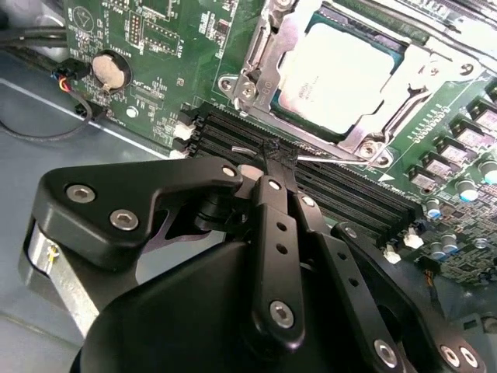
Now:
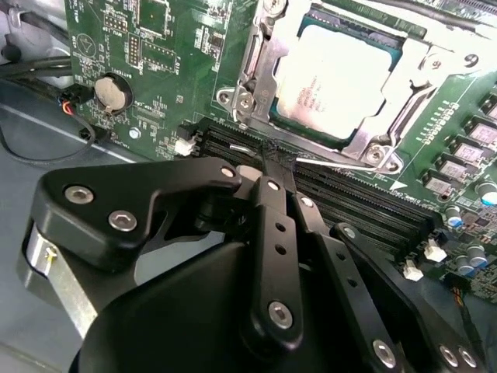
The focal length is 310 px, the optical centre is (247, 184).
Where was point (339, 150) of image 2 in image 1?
[335, 143]
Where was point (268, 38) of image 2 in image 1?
[275, 31]
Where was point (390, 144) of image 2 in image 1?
[383, 140]
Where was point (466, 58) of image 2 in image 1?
[462, 67]
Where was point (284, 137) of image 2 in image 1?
[283, 127]
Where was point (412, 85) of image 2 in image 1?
[410, 88]
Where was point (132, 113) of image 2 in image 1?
[130, 92]
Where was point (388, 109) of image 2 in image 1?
[385, 109]
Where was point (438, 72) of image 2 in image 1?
[435, 78]
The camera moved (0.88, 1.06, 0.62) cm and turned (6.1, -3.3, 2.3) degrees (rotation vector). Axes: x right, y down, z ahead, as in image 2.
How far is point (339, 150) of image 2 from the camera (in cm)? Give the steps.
In image 1: (335, 143)
Lens distortion: small
Without the rotation = (335, 143) rotated by (-6.1, 3.3, -2.3) degrees = (353, 172)
Shift in y = 172 - 150 = 22 px
Pixels from centre = 172 - 184 = -12 px
Depth = (focal length * move down - pixels from centre * move ahead) / shift = (310 * 1.06 - (-12) * 0.62) / 22 = (328.6 - (-7.44)) / 22 = 336.04 / 22 = 15.3 cm
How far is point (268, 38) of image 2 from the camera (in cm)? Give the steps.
In image 1: (275, 31)
Lens distortion: small
Without the rotation = (275, 31) rotated by (-6.1, 3.3, -2.3) degrees = (286, 68)
Shift in y = 68 - 38 = 30 px
Pixels from centre = 68 - 184 = -116 px
Depth = (focal length * move down - pixels from centre * move ahead) / shift = (310 * 1.06 - (-116) * 0.62) / 30 = (328.6 - (-71.92)) / 30 = 400.52 / 30 = 13.4 cm
